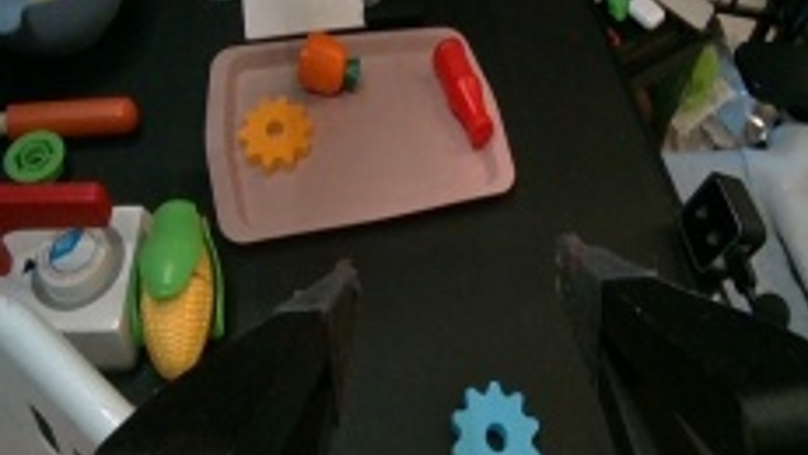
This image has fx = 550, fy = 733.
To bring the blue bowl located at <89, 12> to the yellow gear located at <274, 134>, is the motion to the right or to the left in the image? Right
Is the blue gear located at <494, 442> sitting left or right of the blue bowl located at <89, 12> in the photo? Right
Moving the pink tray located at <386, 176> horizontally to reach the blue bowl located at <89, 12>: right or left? Left
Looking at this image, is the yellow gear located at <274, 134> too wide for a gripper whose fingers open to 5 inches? No
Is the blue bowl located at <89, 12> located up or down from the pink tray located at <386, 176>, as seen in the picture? Up
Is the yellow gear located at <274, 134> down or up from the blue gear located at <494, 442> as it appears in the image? Up
